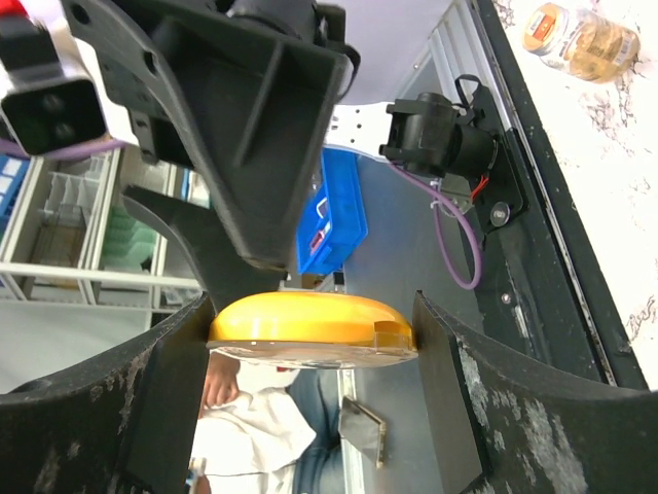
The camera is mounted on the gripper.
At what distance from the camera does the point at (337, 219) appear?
~80.5 cm.

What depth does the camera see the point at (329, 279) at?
~92.3 cm.

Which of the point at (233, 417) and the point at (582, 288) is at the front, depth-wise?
The point at (582, 288).

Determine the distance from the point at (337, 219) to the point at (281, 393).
~56.0 cm.

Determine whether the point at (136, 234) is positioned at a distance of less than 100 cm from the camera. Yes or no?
No.

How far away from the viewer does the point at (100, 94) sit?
~19.9 cm.

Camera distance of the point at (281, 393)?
~109.9 cm.

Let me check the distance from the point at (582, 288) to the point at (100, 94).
~42.2 cm.

